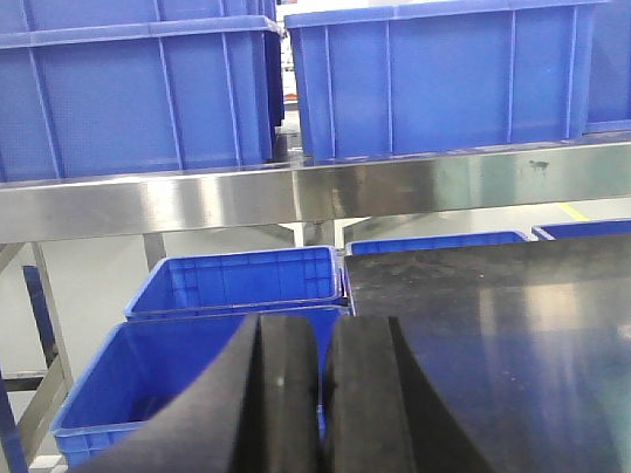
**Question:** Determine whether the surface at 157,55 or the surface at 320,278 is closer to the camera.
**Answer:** surface at 157,55

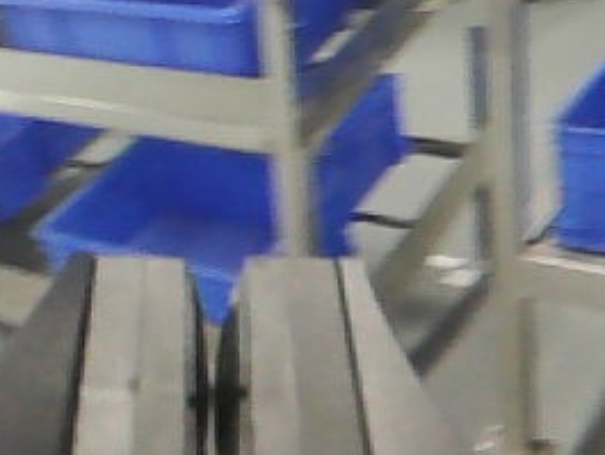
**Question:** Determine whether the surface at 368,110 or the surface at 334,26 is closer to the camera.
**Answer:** surface at 334,26

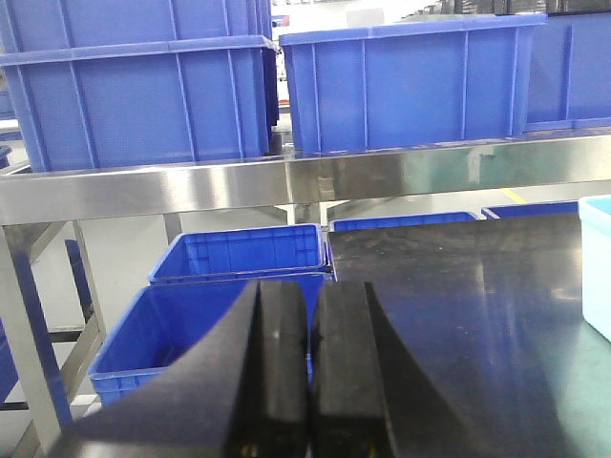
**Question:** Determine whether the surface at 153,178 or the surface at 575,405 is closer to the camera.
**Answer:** surface at 575,405

